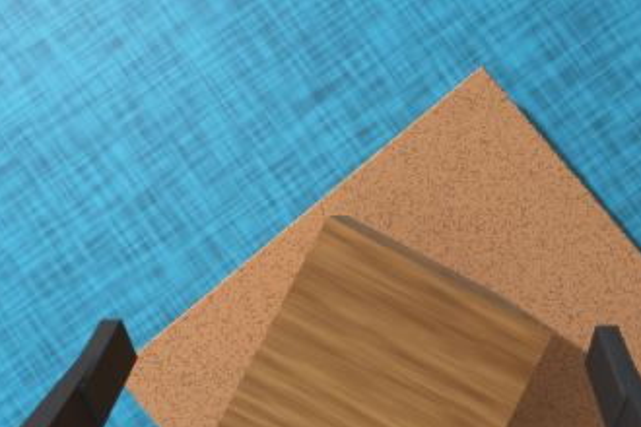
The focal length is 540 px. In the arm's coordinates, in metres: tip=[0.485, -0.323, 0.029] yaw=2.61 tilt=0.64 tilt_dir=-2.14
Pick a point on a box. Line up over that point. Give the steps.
Box: pixel (527, 253)
Where the gripper would land if lowered straight down: (358, 340)
Offset right in the picture ≈ 0.057 m
Offset up in the picture ≈ 0.016 m
Picture right, in the arm's axes = (cos(yaw), sin(yaw)) = (cos(2.61), sin(2.61)) = (-0.862, 0.507)
Picture up, in the arm's axes = (-sin(yaw), cos(yaw)) = (-0.507, -0.862)
Move = offset right × picture right + offset up × picture up = 0.057 × (-0.862, 0.507) + 0.016 × (-0.507, -0.862) = (-0.057, 0.015) m
Goal = tip + move = (0.485, -0.323) + (-0.057, 0.015) = (0.428, -0.308) m
Distance to move = √((-0.057)² + 0.015²) = 0.059 m
Lined up to begin with (within 0.02 m)? 0.059 ≥ 0.02, so no
